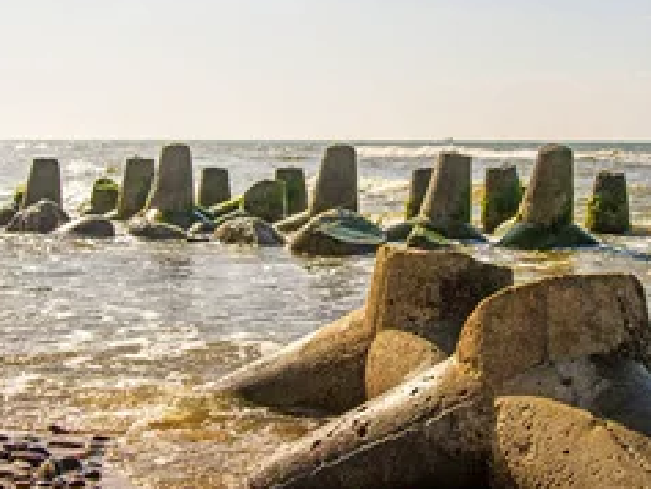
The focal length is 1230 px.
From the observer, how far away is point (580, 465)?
17.0 ft

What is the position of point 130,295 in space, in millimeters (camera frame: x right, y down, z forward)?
(-2118, 547, 13685)

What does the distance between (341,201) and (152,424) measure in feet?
53.3

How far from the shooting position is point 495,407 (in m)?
5.67

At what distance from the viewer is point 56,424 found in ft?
24.1

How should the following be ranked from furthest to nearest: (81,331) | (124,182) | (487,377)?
1. (124,182)
2. (81,331)
3. (487,377)

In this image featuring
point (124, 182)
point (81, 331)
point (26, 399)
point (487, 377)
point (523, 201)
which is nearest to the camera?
point (487, 377)

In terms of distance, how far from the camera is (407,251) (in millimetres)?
7375

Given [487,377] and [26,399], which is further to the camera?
[26,399]

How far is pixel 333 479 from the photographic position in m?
5.87

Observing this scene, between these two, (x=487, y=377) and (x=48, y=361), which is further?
(x=48, y=361)

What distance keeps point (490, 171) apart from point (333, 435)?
17.3 m

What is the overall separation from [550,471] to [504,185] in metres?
17.8

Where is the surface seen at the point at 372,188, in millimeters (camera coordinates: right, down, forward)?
(1542, -1848, 40235)

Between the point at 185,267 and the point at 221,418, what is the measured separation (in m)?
9.12

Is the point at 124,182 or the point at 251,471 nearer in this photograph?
the point at 251,471

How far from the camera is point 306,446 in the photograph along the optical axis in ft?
19.9

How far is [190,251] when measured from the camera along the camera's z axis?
19234 mm

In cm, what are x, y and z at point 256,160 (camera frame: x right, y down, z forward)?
(-387, -478, 7031)

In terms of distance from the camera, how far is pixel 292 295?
44.8ft

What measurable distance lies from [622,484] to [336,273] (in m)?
10.9

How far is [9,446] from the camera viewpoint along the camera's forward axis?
6.71 metres

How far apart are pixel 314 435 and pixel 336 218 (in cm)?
1338
